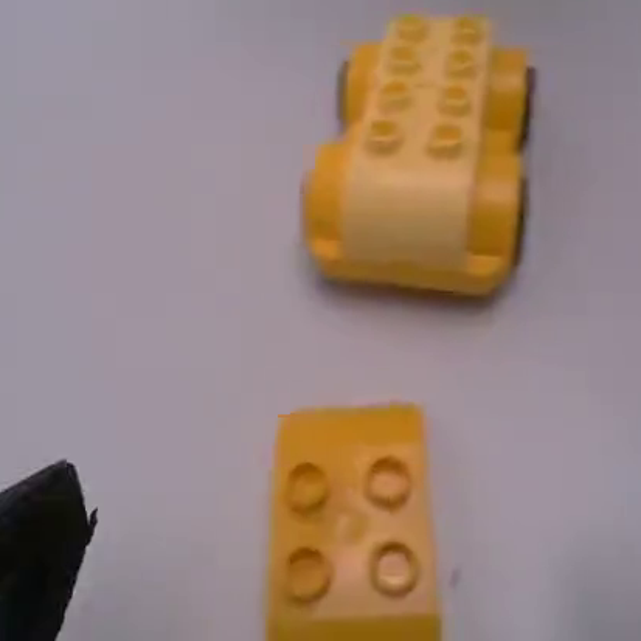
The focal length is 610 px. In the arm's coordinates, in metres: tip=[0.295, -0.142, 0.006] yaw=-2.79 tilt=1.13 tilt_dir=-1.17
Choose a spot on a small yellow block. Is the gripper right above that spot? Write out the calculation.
Small yellow block: pixel (351, 525)
Spot straight below the gripper: (396, 540)
Error right in the picture ≈ -0.009 m
Error up in the picture ≈ 0.002 m
Picture right, in the arm's axes = (cos(yaw), sin(yaw)) = (cos(-2.79), sin(-2.79)) = (-0.939, -0.344)
Picture up, in the arm's axes = (-sin(yaw), cos(yaw)) = (0.344, -0.939)
Move = error right × picture right + error up × picture up = -0.009 × (-0.939, -0.344) + 0.002 × (0.344, -0.939) = (0.009, 0.001) m
New position = tip + move = (0.295, -0.142) + (0.009, 0.001) = (0.304, -0.141) m
Distance to move = √(0.009² + 0.001²) = 0.009 m
Lined up (within 0.02 m)? 0.009 < 0.02, so yes
